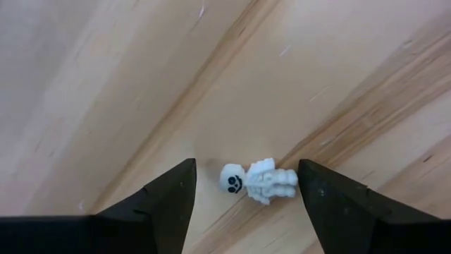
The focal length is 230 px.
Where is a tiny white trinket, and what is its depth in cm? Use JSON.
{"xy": [268, 182], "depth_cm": 10.4}
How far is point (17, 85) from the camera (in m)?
0.113
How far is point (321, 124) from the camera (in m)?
0.102
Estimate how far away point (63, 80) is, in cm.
10.9
